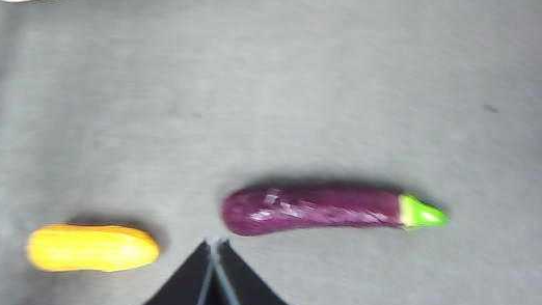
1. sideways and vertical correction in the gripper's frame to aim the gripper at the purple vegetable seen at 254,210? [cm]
right 3.0 / down 9.9
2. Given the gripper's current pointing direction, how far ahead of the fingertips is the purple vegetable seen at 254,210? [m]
0.220
